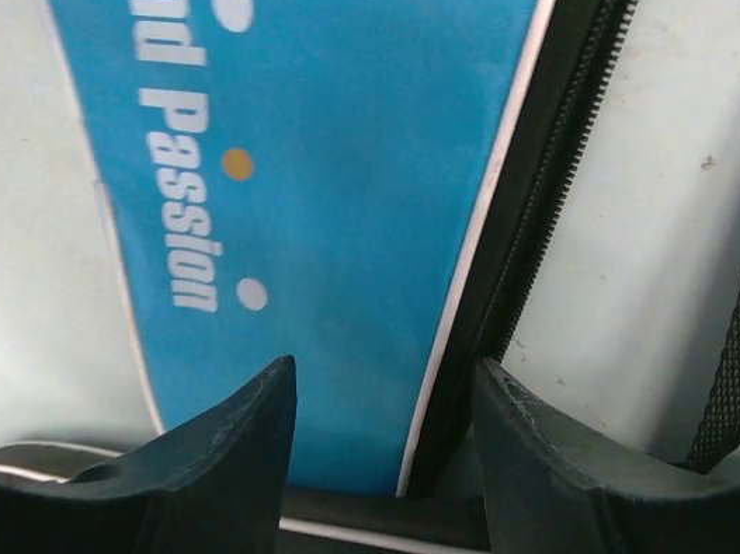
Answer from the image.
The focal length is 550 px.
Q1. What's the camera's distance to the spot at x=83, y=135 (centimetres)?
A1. 16.5 centimetres.

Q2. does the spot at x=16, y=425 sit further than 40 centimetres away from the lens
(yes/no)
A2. No.

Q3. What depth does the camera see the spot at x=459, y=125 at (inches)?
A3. 4.6 inches.

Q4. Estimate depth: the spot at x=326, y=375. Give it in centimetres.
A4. 16.4 centimetres.

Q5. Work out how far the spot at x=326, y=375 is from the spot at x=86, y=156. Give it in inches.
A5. 4.3 inches.

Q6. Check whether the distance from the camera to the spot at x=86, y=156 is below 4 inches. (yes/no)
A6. No.

